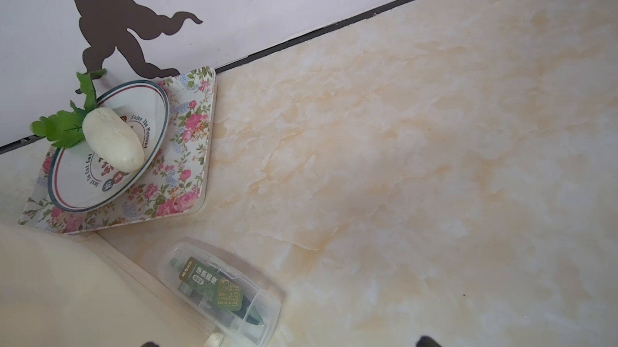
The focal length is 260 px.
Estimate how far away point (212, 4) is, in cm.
36.0
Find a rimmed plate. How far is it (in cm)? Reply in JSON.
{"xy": [85, 183], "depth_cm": 36.0}
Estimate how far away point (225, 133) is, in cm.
32.9
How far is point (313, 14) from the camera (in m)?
0.376
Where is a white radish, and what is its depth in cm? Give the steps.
Pixel: (113, 141)
Opposite edges: (99, 155), (128, 126)
Span in the image = sqrt((128 - 99)^2 + (155 - 126)^2) = 41 px
Actual span: about 4.8 cm
Distance = focal length * actual span / span in the image = 260 * 4.8 / 41 = 30.4 cm
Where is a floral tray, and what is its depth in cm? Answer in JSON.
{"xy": [167, 192], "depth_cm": 31.6}
